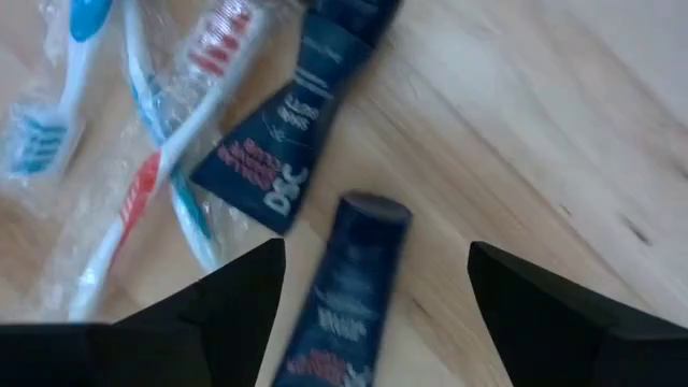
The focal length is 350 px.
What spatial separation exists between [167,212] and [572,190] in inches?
6.75

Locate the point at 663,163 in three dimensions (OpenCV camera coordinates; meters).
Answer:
(0.120, -0.012, 0.130)

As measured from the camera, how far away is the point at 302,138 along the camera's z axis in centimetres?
12.5

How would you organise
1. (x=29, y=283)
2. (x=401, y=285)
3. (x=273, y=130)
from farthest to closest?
(x=29, y=283) > (x=401, y=285) > (x=273, y=130)

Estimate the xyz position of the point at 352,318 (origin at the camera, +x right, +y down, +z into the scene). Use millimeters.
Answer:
(3, 45, 128)

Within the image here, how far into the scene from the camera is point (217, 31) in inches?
4.90

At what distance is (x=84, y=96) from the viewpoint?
150mm

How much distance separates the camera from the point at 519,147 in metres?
0.136

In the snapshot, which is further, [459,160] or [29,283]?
[29,283]

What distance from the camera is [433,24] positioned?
0.134 meters

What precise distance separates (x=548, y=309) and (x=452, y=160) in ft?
0.260

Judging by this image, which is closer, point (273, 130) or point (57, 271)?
point (273, 130)

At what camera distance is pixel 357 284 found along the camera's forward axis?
126 mm

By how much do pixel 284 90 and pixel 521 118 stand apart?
0.091m

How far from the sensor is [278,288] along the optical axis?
9.9cm

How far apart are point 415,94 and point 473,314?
9.5 centimetres

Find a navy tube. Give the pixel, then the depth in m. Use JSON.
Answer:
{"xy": [346, 285], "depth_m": 0.126}

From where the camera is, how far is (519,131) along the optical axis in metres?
0.135
